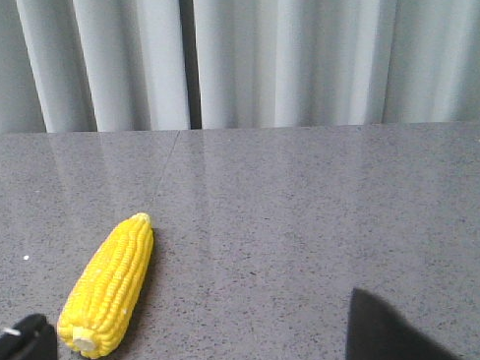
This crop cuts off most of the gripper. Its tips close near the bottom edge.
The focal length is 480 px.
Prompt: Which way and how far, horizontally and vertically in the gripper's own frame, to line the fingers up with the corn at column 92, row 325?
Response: left 7.9 centimetres, down 12.8 centimetres

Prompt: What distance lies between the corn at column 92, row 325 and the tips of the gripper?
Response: 25.2 centimetres

